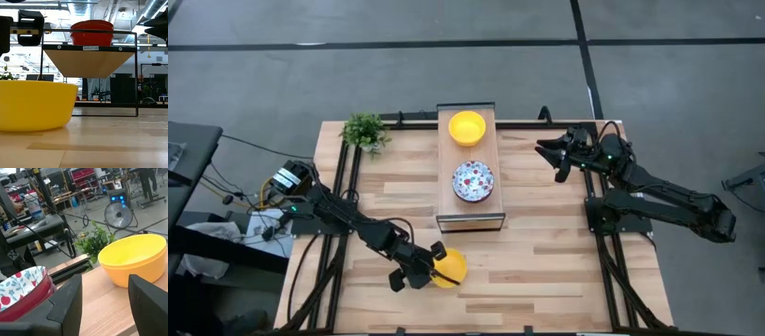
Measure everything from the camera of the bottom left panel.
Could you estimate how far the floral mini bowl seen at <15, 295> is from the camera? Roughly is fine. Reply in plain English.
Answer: Somewhere near 0.3 meters.
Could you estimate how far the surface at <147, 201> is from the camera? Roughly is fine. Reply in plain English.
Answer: Somewhere near 4.3 meters.
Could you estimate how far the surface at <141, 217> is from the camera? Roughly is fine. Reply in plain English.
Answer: Somewhere near 3.8 meters.
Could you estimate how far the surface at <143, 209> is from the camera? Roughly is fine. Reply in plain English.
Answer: Somewhere near 4.2 meters.
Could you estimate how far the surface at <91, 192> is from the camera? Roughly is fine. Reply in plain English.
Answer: Somewhere near 4.4 meters.
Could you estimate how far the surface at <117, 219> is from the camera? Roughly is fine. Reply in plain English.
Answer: Somewhere near 3.4 meters.
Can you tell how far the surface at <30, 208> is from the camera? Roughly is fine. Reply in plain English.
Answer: Close to 1.6 meters.
